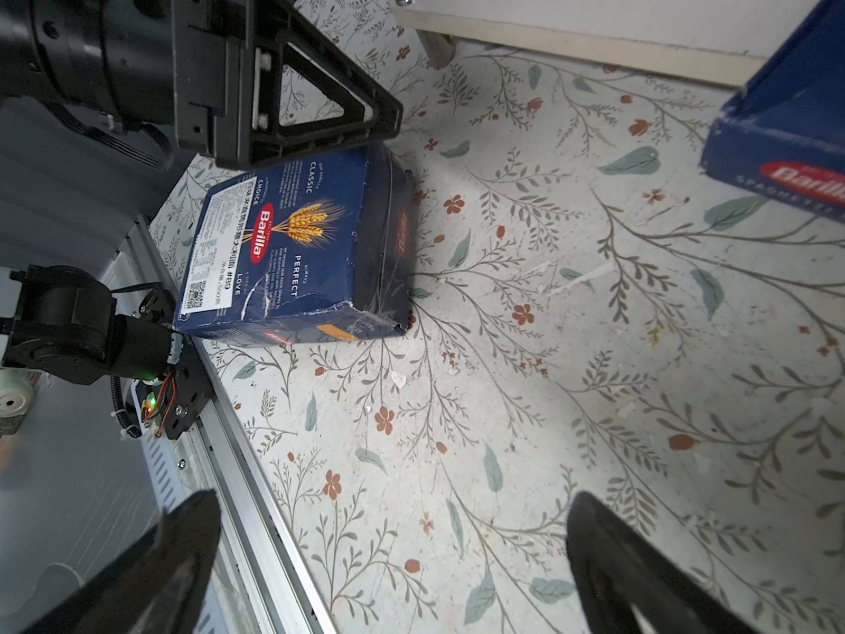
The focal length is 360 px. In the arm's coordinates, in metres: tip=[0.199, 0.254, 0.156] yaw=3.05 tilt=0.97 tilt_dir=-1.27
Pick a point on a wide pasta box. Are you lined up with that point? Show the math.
Wide pasta box: at (299, 247)
Spot straight below the gripper: (509, 485)
Error right in the picture ≈ -0.115 m
Error up in the picture ≈ 0.150 m
Picture right, in the arm's axes = (cos(yaw), sin(yaw)) = (cos(3.05), sin(3.05)) = (-0.996, 0.091)
Picture up, in the arm's axes = (-sin(yaw), cos(yaw)) = (-0.091, -0.996)
Move = error right × picture right + error up × picture up = -0.115 × (-0.996, 0.091) + 0.150 × (-0.091, -0.996) = (0.101, -0.160) m
Target = tip + move = (0.199, 0.254) + (0.101, -0.160) = (0.300, 0.094) m
Distance to move = √(0.101² + (-0.160)²) = 0.189 m
Lined up (within 0.02 m)? 0.189 ≥ 0.02, so no
